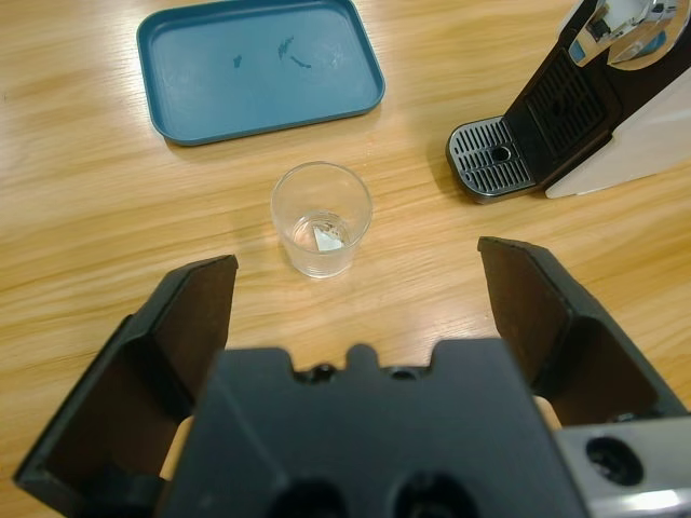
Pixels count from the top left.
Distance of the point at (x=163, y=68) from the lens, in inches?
13.0 inches

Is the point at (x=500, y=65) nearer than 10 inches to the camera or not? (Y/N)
N

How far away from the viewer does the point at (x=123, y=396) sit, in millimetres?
70 millimetres

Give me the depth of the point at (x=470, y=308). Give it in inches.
12.1 inches

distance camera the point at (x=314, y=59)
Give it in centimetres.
35.4 centimetres

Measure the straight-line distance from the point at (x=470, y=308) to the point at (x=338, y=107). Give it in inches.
9.8 inches

